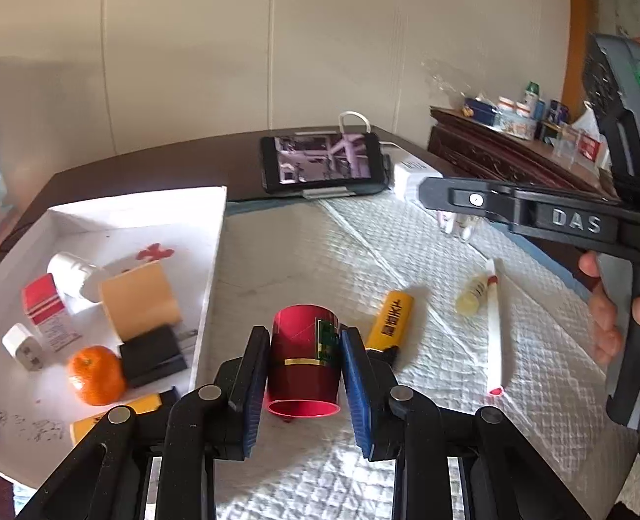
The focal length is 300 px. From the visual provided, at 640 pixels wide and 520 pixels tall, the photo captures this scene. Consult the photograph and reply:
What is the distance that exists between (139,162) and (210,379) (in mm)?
506

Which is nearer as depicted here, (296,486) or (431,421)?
(431,421)

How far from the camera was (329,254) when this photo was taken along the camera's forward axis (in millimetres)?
290

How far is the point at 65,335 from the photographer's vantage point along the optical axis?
16.7cm

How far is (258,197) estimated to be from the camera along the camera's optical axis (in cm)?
37.2

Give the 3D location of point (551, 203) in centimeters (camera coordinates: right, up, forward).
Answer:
(8.7, 2.1, 8.8)

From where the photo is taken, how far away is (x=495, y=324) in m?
0.218

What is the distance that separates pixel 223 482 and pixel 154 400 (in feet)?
0.203

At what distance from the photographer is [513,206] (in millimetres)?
103

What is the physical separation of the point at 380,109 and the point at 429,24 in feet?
1.100

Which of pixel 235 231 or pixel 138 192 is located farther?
pixel 138 192

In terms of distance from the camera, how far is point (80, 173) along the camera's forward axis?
1.527 ft

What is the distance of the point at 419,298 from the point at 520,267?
15.8 cm

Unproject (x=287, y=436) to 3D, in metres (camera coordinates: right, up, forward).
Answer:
(-0.017, -0.100, 0.151)

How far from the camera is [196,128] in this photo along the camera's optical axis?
2.060 ft

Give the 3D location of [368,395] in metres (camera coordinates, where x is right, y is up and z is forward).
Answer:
(0.014, -0.037, 0.077)

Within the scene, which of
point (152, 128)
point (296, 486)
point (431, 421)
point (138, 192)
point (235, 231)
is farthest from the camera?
point (152, 128)

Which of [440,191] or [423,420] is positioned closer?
[423,420]

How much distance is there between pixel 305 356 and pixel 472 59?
1.126 meters

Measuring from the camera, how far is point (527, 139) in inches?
27.45

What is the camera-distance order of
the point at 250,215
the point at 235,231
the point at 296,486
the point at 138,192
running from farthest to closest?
the point at 138,192 > the point at 250,215 > the point at 235,231 > the point at 296,486

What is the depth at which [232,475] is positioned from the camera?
128mm

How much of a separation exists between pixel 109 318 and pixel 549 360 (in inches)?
13.17
